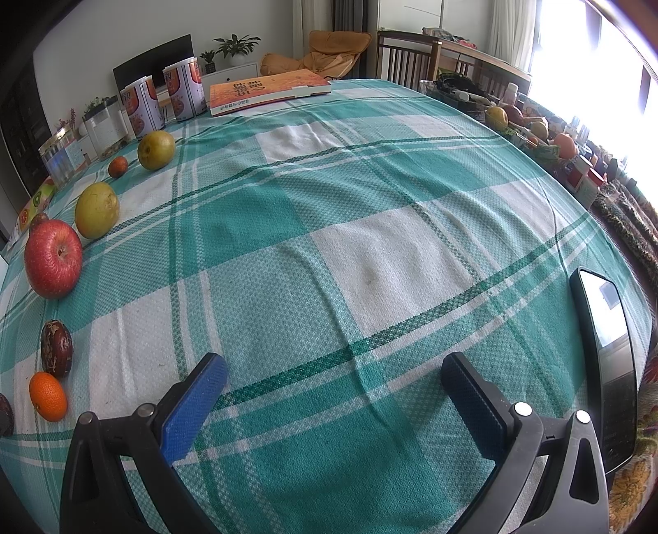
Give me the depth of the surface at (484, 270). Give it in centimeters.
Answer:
13.9
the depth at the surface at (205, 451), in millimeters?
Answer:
85
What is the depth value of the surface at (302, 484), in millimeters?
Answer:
79
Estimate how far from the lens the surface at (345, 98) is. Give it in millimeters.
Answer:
330
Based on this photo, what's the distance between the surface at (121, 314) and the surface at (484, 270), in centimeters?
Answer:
23.5
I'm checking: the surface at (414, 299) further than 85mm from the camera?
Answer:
yes
